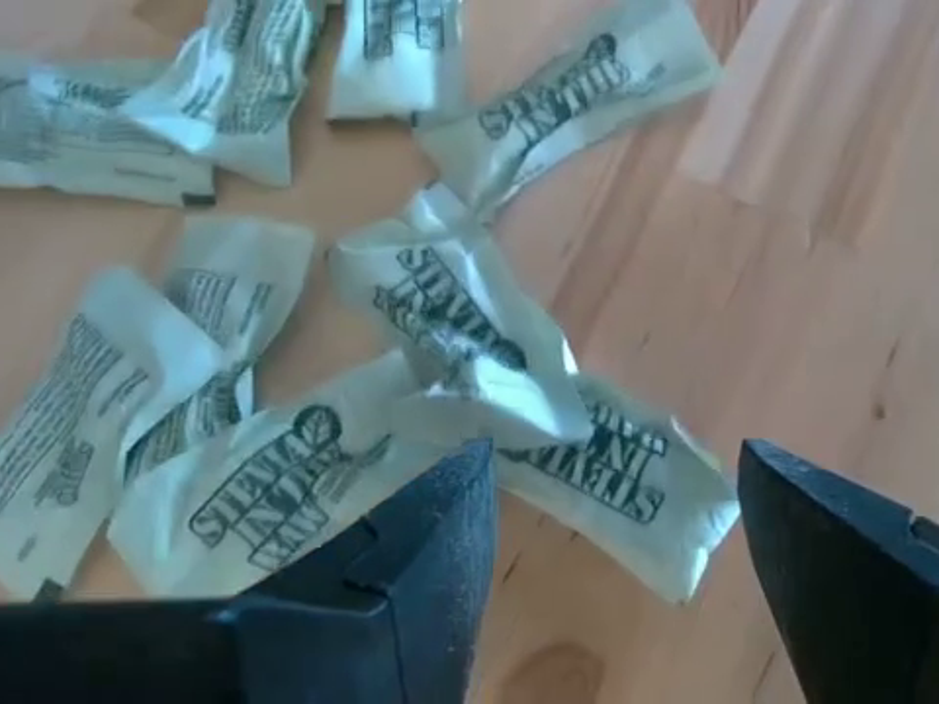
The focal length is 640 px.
Which way is the crumpled sachet at x=515, y=399 from the fingertips, left or right, and how far in millimetres? Reply in plain English.
Relative to the jaws, the side-to-side position of the crumpled sachet at x=515, y=399 is 19mm to the left.
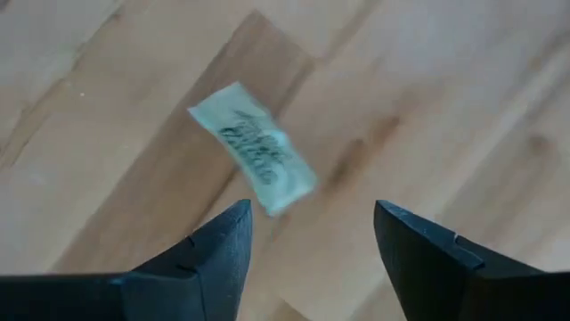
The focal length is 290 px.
Which way is the thin packet from the fingertips, left or right, and how far in millimetres? Reply in plain English.
Relative to the jaws, the side-to-side position of the thin packet is 28mm to the left.
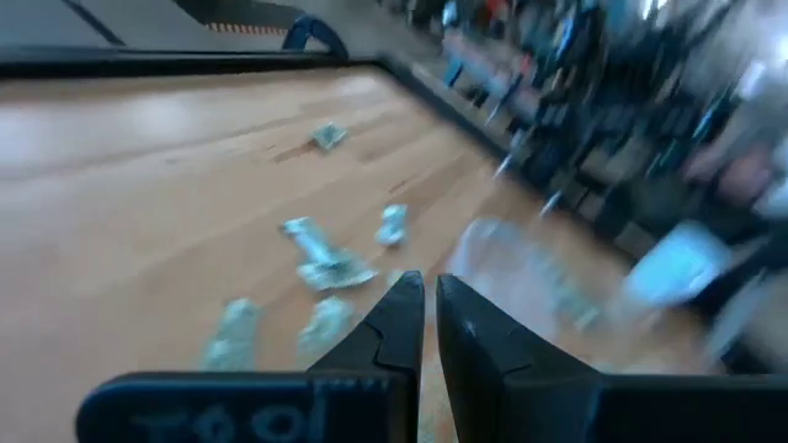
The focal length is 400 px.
Which way is the sachets at x=319, y=252 from the fingertips, left or right, and how far in millimetres? Reply in plain English.
Relative to the jaws, the side-to-side position of the sachets at x=319, y=252 is 72mm to the left.
